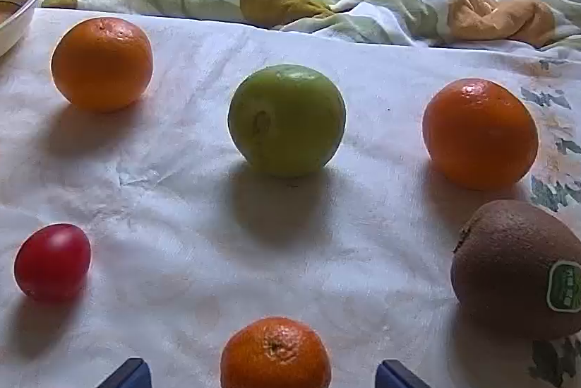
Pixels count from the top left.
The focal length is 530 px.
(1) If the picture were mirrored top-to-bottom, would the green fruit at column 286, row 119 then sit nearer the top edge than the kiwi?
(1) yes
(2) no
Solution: (2)
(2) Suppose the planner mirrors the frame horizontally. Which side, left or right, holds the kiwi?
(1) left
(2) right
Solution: (1)
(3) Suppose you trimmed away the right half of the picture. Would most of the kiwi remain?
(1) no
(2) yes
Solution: (1)
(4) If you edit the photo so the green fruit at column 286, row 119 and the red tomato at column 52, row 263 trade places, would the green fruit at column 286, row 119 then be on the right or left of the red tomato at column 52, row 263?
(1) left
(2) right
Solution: (1)
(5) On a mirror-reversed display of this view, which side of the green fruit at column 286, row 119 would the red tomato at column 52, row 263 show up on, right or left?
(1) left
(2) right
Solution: (2)
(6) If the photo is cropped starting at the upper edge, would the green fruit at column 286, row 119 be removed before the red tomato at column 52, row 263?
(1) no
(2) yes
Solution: (2)
